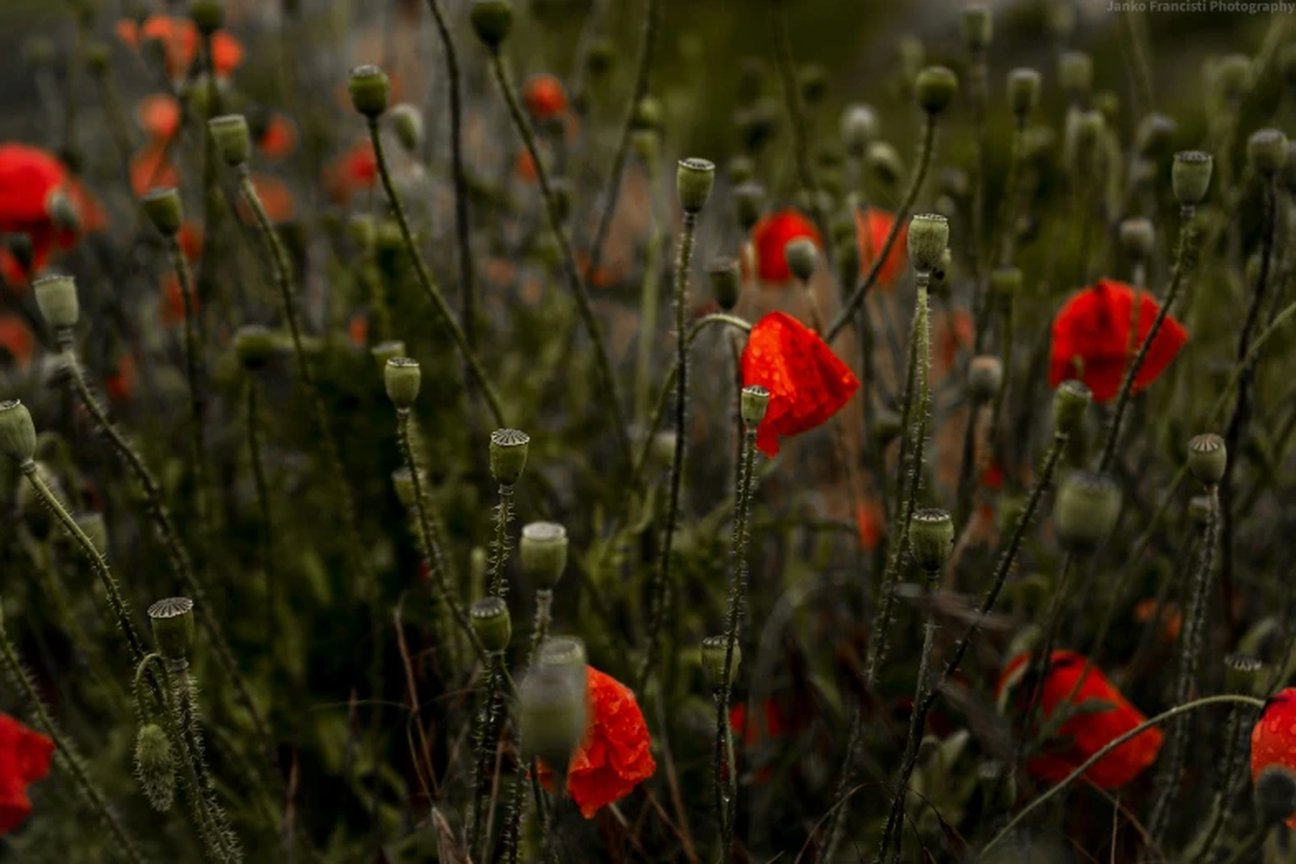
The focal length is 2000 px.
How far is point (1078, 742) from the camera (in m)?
0.562
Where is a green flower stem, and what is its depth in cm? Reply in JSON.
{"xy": [679, 456], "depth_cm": 52.2}
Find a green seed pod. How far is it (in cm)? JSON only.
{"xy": [156, 767], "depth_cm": 47.2}
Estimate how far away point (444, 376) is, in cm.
69.8
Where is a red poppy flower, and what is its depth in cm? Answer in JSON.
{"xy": [1084, 724], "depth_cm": 56.0}
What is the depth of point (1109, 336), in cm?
57.2
